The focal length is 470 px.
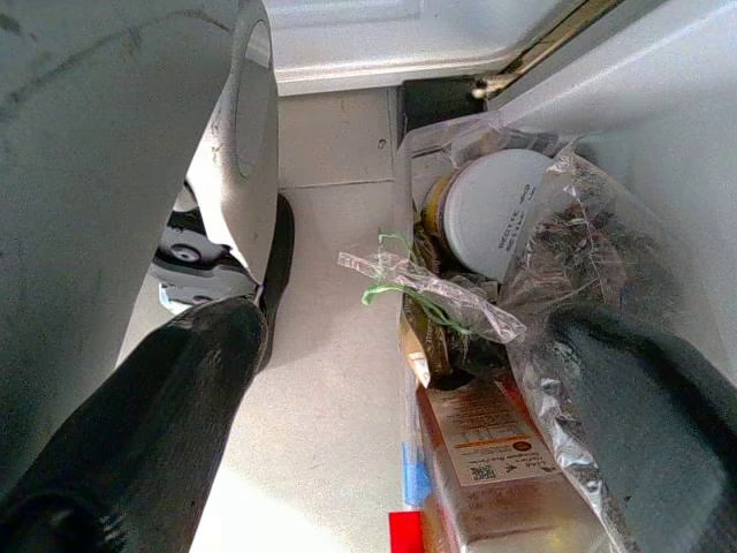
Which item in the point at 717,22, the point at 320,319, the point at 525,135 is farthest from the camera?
the point at 320,319

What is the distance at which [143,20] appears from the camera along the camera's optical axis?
107 millimetres

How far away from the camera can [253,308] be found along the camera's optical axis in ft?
0.324

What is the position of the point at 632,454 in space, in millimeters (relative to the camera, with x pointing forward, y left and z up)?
(75, -44, -31)

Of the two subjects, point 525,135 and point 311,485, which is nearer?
point 525,135

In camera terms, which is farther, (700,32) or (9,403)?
(700,32)

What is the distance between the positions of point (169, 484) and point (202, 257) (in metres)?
0.234

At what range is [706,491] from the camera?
2.37 inches

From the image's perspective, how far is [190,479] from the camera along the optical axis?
2.69 inches

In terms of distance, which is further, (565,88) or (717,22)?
(565,88)

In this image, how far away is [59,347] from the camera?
0.081 meters

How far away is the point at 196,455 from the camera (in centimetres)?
6.9

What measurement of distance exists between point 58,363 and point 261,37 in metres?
0.170

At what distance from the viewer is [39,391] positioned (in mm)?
76

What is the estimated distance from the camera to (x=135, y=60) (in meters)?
0.104

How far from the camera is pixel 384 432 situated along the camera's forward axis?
0.592m

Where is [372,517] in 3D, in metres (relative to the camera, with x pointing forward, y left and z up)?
(0.598, -0.005, -0.326)

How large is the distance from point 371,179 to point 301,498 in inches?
16.75

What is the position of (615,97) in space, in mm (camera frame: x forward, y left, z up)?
(237, -128, 90)

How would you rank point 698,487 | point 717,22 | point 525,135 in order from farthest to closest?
point 525,135, point 717,22, point 698,487

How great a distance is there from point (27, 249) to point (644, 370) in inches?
3.98

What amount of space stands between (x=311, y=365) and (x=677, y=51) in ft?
1.639

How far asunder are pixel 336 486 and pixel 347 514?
0.041 meters
